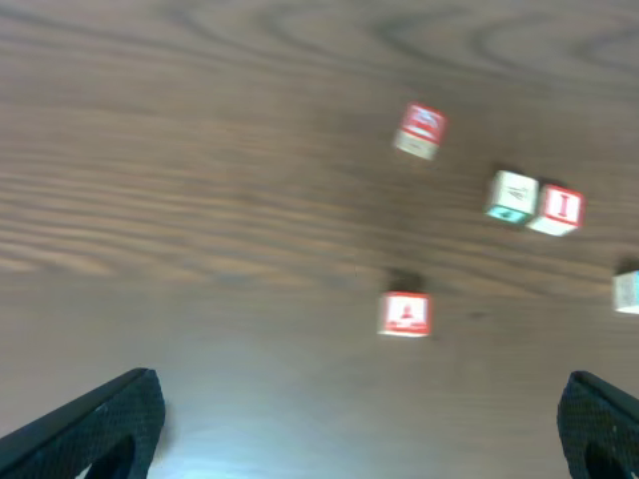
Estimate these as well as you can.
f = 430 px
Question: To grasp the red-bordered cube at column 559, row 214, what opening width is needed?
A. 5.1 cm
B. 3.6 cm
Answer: B

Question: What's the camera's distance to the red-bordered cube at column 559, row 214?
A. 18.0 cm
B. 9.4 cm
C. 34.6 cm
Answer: C

